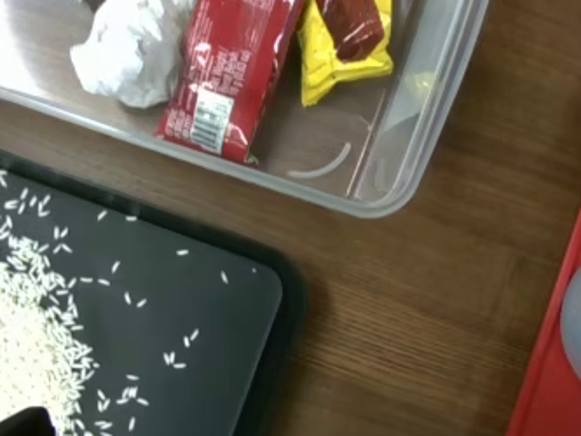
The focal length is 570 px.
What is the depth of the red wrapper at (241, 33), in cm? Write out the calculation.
Actual span ≈ 4.6 cm
Opposite edges: (192, 15), (287, 50)
Span in pixels = √((287 - 192)² + (50 - 15)²) = 101 px
Depth = focal length · actual span / span in pixels = 570 · 4.6 / 101 = 26.0 cm
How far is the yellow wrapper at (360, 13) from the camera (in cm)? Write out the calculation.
Actual span ≈ 4.2 cm
Opposite edges: (307, 6), (392, 18)
Span in pixels = √((392 - 307)² + (18 - 6)²) = 86 px
Depth = focal length · actual span / span in pixels = 570 · 4.2 / 86 = 27.8 cm
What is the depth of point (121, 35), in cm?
24.6
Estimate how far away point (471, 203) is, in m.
0.32
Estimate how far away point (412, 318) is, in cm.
31.8
